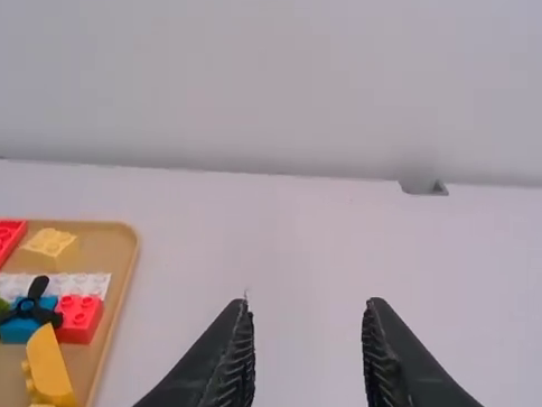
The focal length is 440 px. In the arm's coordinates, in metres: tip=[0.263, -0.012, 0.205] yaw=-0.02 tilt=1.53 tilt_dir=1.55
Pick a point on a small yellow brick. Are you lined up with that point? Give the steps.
Small yellow brick: at (50, 246)
Spot straight below the gripper: below the image
Offset right in the image ~ -0.219 m
Offset up in the image ~ 0.256 m
Image right, in the arm's axes = (cos(yaw), sin(yaw)) = (cos(-0.02), sin(-0.02)) = (1.000, -0.020)
Image up, in the arm's axes = (-sin(yaw), cos(yaw)) = (0.020, 1.000)
Move = offset right * image right + offset up * image up = -0.219 * (1.000, -0.020) + 0.256 * (0.020, 1.000) = (-0.214, 0.260) m
Goal = tip + move = (0.263, -0.012) + (-0.214, 0.260) = (0.049, 0.248) m
Length of the move = sqrt((-0.214)**2 + 0.260**2) = 0.337 m
Lined up (within 0.02 m)? 0.337 >= 0.02, so no
